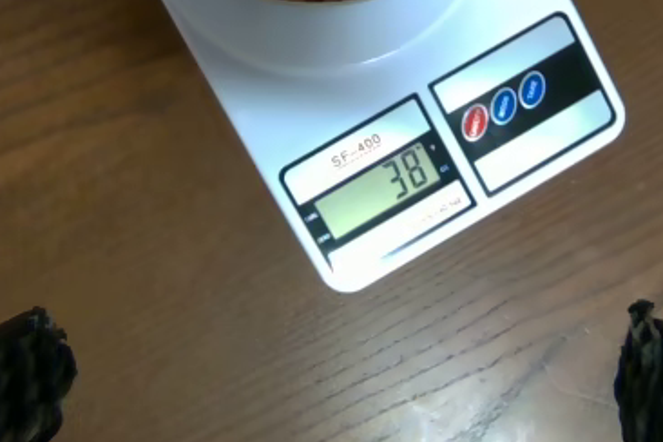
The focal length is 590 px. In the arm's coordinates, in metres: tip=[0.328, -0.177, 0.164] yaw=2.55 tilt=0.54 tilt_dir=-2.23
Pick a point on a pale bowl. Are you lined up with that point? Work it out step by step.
Pale bowl: pixel (305, 33)
Spot straight below the gripper: (327, 254)
Gap right in the image: about -0.009 m
Gap up in the image: about 0.084 m
Image right, in the arm's axes = (cos(yaw), sin(yaw)) = (cos(2.55), sin(2.55)) = (-0.830, 0.558)
Image up, in the arm's axes = (-sin(yaw), cos(yaw)) = (-0.558, -0.830)
Move = gap right * image right + gap up * image up = -0.009 * (-0.830, 0.558) + 0.084 * (-0.558, -0.830) = (-0.039, -0.075) m
Target = tip + move = (0.328, -0.177) + (-0.039, -0.075) = (0.289, -0.252) m
Length of the move = sqrt((-0.039)^2 + (-0.075)^2) = 0.085 m
Lined up (within 0.02 m)? 0.085 >= 0.02, so no
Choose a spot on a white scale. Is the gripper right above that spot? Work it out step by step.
White scale: pixel (533, 153)
Spot straight below the gripper: (327, 254)
Gap right in the image: about 0.089 m
Gap up in the image: about 0.044 m
Image right, in the arm's axes = (cos(yaw), sin(yaw)) = (cos(2.55), sin(2.55)) = (-0.830, 0.558)
Image up, in the arm's axes = (-sin(yaw), cos(yaw)) = (-0.558, -0.830)
Move = gap right * image right + gap up * image up = 0.089 * (-0.830, 0.558) + 0.044 * (-0.558, -0.830) = (-0.098, 0.013) m
Target = tip + move = (0.328, -0.177) + (-0.098, 0.013) = (0.230, -0.164) m
Length of the move = sqrt((-0.098)^2 + 0.013^2) = 0.099 m
Lined up (within 0.02 m)? 0.099 >= 0.02, so no
